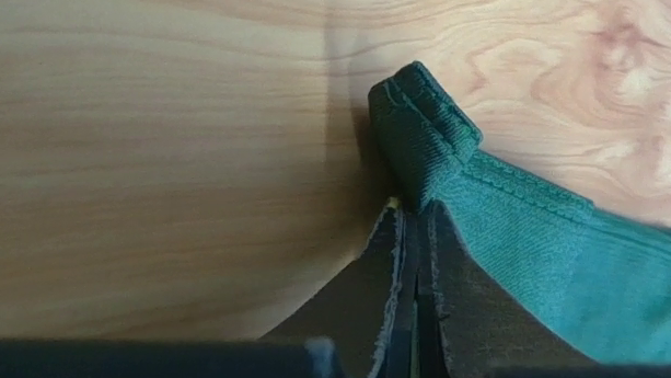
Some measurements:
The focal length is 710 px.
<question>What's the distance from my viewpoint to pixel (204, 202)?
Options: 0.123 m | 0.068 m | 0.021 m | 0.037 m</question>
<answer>0.123 m</answer>
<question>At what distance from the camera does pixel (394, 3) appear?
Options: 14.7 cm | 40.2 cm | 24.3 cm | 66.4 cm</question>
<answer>14.7 cm</answer>
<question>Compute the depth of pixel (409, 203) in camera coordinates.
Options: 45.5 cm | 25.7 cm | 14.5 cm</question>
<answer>14.5 cm</answer>
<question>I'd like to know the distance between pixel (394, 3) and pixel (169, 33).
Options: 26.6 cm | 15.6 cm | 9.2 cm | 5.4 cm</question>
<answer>5.4 cm</answer>
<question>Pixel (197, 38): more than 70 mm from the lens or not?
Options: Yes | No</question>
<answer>Yes</answer>
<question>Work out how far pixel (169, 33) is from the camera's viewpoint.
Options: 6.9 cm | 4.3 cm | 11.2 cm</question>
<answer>11.2 cm</answer>
